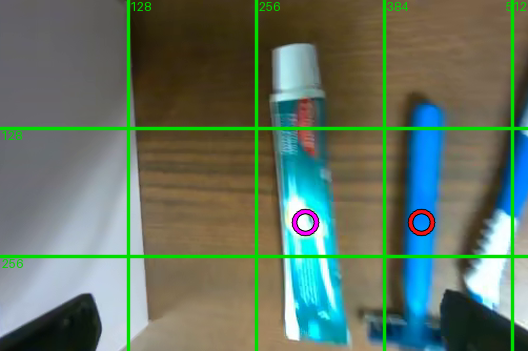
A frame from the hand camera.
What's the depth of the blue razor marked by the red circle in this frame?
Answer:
Close to 0.151 meters.
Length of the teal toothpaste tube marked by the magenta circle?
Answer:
It comes to about 0.147 meters.
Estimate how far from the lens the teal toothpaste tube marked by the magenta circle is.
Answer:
0.160 meters.
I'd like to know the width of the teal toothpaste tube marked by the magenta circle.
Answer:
It's about 0.024 meters across.
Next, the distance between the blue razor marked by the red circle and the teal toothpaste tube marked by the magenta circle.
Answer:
Estimated: 0.051 meters.
